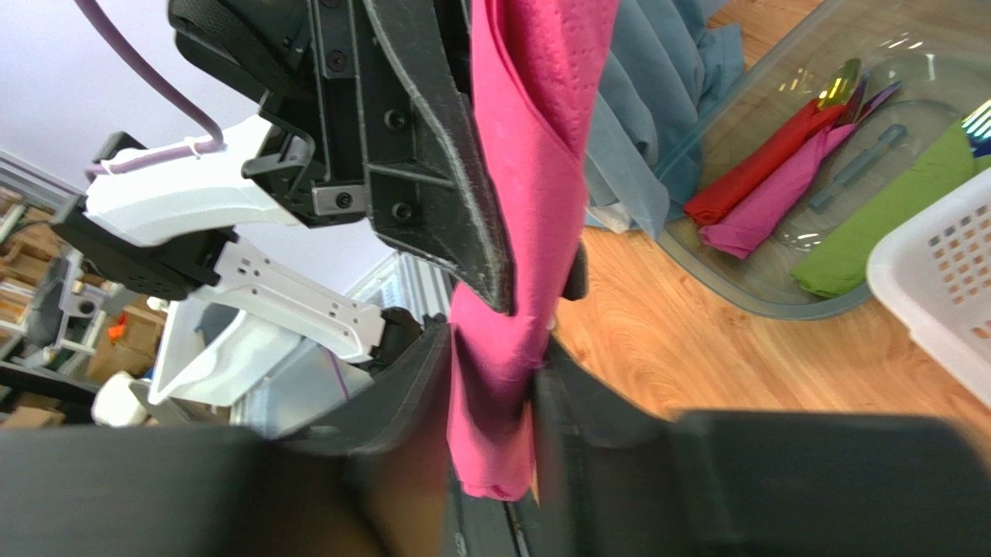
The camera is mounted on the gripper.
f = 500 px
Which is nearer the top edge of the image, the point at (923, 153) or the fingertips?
the point at (923, 153)
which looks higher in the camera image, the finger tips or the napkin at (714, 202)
the napkin at (714, 202)
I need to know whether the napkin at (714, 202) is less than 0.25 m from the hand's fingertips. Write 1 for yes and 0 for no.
0
